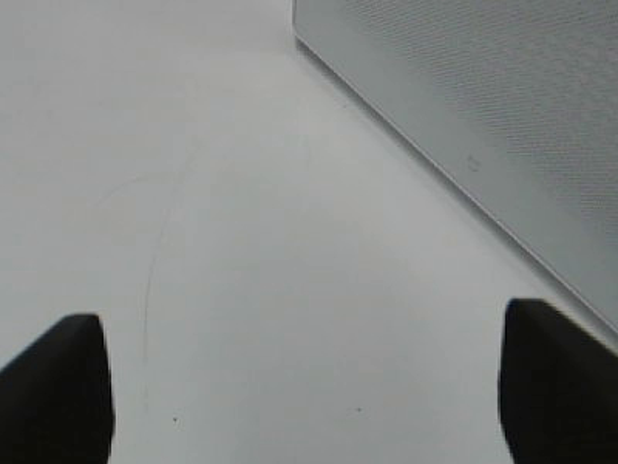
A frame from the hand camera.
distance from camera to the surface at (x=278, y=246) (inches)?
About 17.1 in.
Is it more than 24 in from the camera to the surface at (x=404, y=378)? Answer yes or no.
No.
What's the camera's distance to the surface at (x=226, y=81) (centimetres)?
51.6 cm or so.
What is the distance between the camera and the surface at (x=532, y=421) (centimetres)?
The camera is 11.1 cm from the surface at (x=532, y=421).
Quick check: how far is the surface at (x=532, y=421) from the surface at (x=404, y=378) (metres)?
Best guess: 0.280 m.
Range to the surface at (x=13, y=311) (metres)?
I'd estimate 0.401 m.
